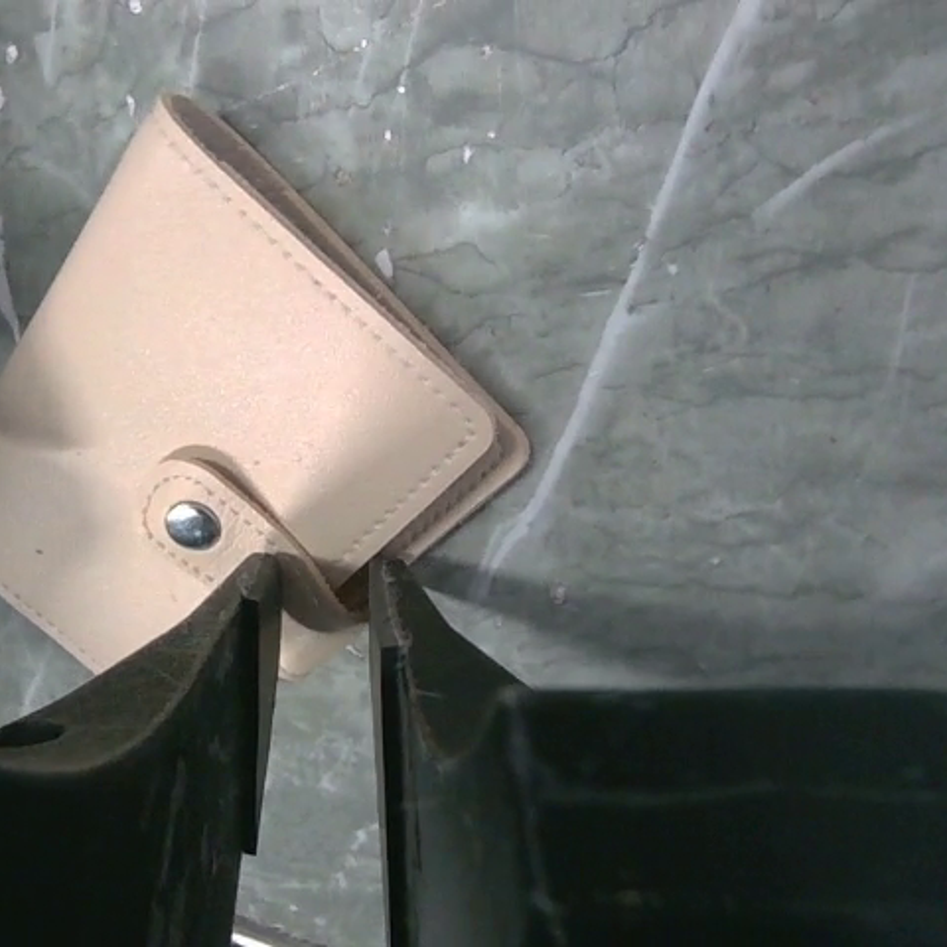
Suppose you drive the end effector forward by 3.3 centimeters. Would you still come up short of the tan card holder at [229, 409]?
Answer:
no
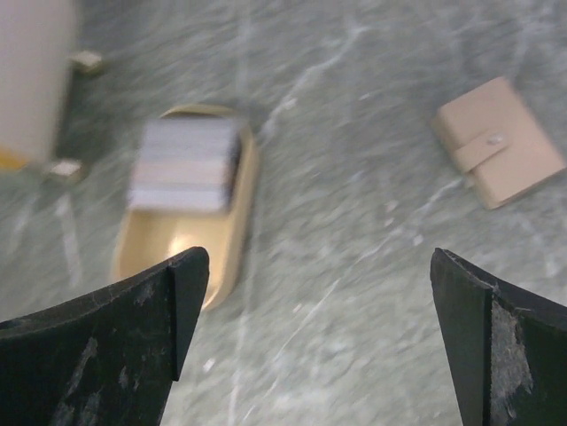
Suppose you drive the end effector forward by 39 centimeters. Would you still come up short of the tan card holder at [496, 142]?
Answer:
no
